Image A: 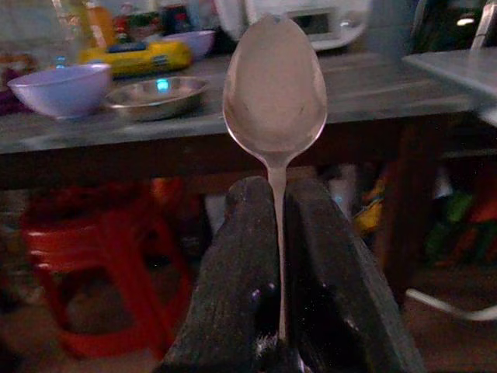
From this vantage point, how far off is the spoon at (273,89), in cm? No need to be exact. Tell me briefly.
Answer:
Around 12 cm.
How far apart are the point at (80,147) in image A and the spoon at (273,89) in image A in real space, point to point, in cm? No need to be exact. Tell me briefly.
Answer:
Close to 42 cm.
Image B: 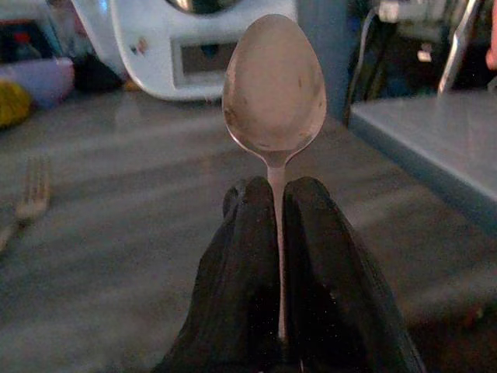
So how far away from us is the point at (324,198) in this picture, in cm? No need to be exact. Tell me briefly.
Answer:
Around 8 cm.
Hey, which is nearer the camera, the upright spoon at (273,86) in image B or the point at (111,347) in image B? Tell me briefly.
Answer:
The upright spoon at (273,86) in image B, it seems.
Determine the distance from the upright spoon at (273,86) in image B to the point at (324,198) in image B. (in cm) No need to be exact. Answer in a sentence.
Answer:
My estimate is 6 cm.
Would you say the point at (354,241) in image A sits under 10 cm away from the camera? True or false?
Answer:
true
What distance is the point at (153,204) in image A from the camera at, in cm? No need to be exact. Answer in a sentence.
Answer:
It's 87 cm away.
